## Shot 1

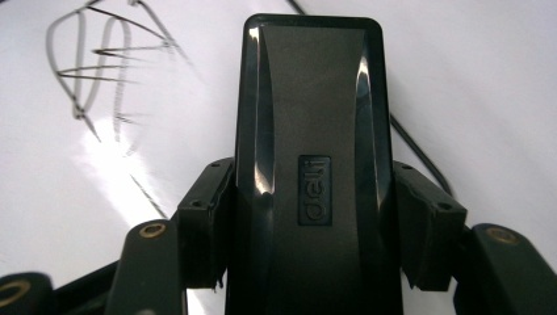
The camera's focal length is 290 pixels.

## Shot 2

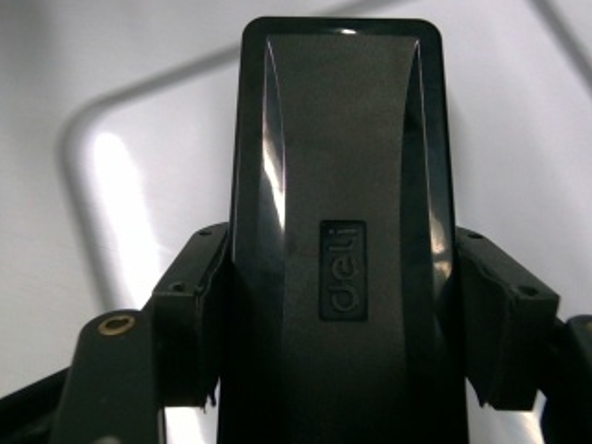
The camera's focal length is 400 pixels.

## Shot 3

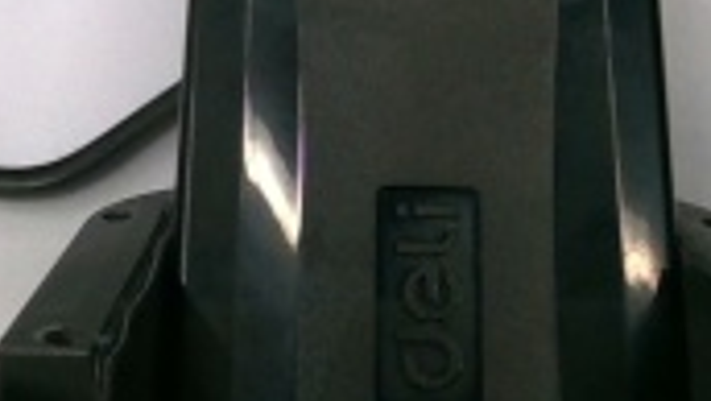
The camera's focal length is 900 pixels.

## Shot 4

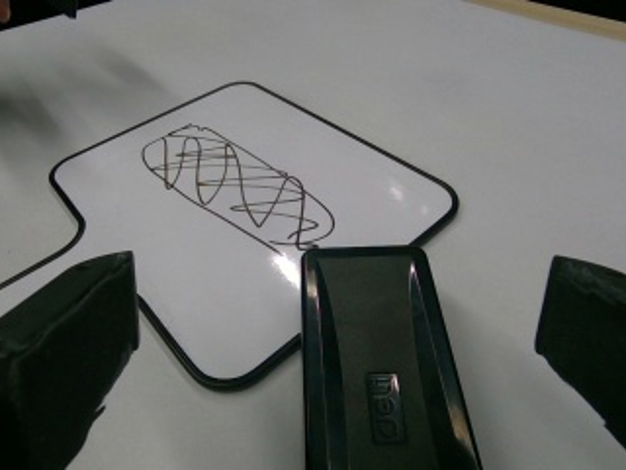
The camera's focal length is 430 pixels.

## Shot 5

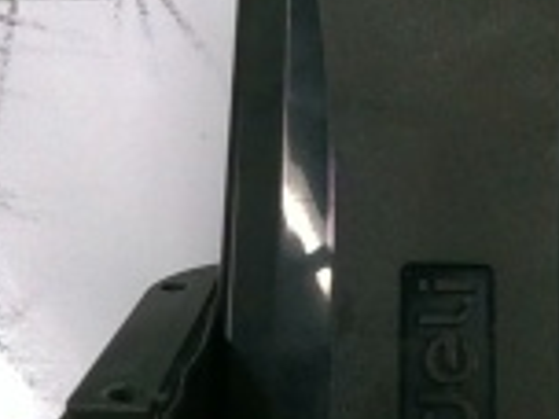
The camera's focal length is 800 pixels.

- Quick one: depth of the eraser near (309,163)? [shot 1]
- around 7.7 cm
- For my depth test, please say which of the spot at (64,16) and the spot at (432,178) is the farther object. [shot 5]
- the spot at (64,16)
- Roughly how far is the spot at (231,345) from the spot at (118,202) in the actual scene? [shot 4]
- around 12.0 cm
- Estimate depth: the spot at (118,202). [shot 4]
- around 23.9 cm
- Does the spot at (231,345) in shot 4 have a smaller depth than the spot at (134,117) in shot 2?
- no
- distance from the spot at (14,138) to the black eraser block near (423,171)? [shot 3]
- around 7.1 cm
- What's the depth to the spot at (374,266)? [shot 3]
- around 7.5 cm
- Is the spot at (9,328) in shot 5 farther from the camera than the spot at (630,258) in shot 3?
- yes
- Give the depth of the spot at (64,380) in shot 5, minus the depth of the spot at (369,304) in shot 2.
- 4.1 cm
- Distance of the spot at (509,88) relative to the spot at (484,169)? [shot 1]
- around 4.1 cm
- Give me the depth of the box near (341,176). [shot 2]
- around 7.9 cm
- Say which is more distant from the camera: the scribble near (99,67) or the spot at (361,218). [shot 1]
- the scribble near (99,67)
